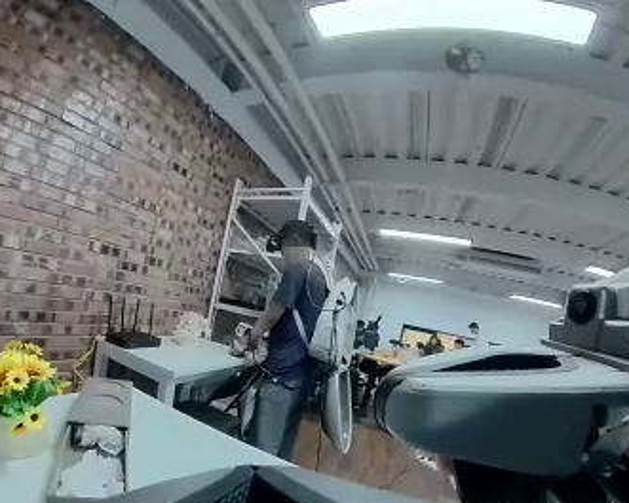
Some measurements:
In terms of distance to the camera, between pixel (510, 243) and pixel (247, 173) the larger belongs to pixel (510, 243).
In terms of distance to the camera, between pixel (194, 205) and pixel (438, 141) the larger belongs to pixel (438, 141).
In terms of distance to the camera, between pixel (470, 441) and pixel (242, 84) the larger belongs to pixel (242, 84).
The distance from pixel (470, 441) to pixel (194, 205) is 1.96 metres.
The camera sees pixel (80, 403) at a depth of 0.37 metres.
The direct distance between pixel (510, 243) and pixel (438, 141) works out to 2.62 metres.
